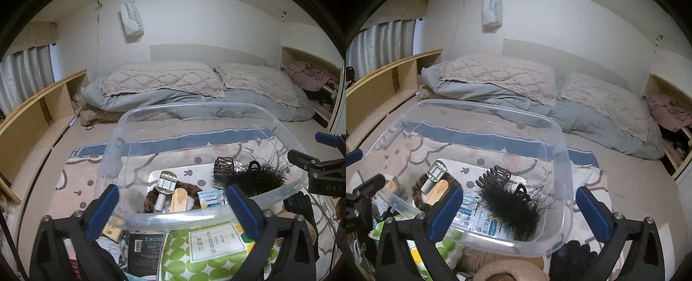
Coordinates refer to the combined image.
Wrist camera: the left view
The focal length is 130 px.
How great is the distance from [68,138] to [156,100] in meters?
0.520

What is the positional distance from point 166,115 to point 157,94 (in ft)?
1.184

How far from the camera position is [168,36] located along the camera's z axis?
752mm

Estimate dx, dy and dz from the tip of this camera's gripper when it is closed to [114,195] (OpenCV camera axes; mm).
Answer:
(-46, 3, -35)

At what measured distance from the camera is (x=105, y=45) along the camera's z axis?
714 millimetres

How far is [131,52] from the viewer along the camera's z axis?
80.2 cm

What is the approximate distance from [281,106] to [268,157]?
1.911 feet

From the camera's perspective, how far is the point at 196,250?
0.138 meters

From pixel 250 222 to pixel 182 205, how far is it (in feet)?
0.843

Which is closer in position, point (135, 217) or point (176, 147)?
point (135, 217)

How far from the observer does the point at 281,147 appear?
24.0 centimetres

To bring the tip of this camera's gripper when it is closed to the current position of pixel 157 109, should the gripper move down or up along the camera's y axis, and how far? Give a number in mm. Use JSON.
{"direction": "up", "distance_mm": 126}

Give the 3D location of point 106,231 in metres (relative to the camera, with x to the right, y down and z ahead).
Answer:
(-0.150, 0.192, 0.236)

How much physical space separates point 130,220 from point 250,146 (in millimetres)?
489

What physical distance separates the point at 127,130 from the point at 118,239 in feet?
0.810

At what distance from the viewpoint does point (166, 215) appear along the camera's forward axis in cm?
11.9

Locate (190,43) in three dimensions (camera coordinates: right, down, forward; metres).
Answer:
(0.149, -0.831, 0.803)

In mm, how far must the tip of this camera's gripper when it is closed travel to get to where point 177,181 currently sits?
238

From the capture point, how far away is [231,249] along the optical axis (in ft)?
0.404

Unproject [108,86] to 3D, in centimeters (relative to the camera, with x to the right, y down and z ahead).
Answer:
(-33.9, -33.3, 60.4)

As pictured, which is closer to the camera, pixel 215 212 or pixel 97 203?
pixel 97 203

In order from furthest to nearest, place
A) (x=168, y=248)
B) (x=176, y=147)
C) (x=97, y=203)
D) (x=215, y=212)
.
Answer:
(x=176, y=147) > (x=168, y=248) > (x=215, y=212) > (x=97, y=203)

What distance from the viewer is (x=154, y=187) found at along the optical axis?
343 millimetres

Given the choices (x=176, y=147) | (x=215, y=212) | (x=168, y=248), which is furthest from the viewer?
(x=176, y=147)

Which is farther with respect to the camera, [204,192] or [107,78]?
[107,78]

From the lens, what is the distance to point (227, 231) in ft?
0.535

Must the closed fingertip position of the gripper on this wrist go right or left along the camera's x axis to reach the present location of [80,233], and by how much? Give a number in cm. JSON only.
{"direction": "left", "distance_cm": 4.9}
